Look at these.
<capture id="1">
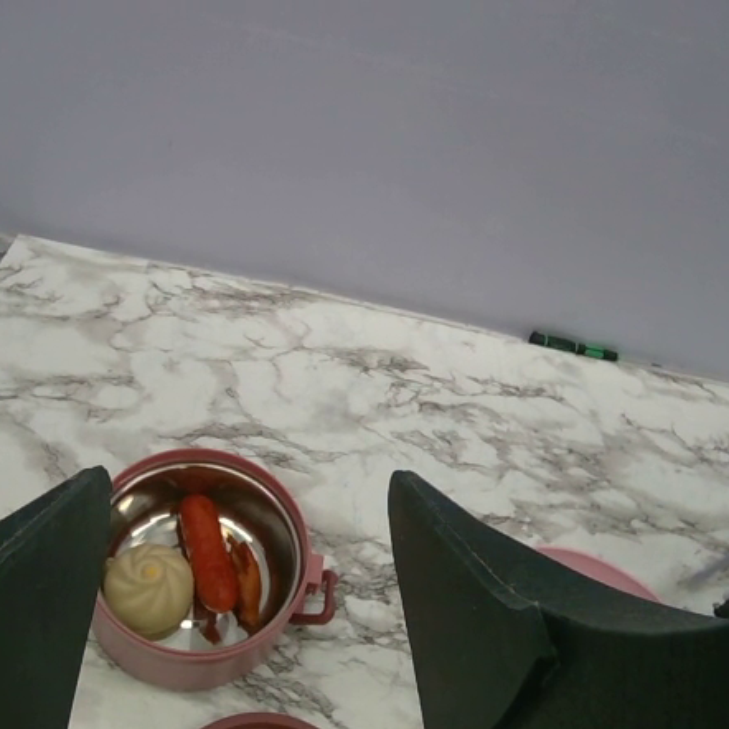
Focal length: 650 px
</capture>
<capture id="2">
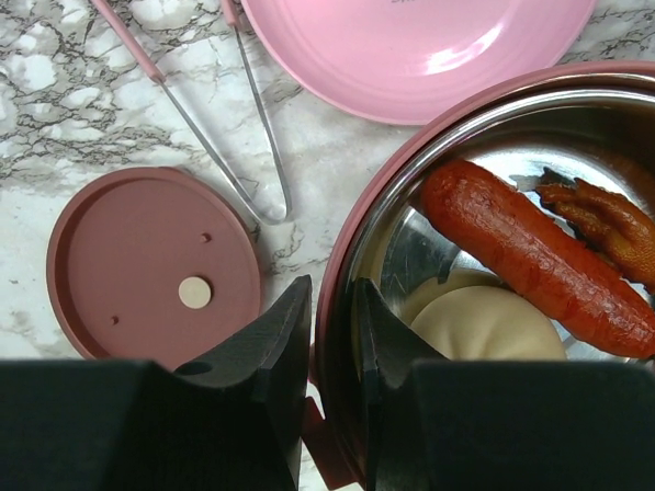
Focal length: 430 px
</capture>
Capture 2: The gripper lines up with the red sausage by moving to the right.
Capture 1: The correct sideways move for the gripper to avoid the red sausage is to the right.
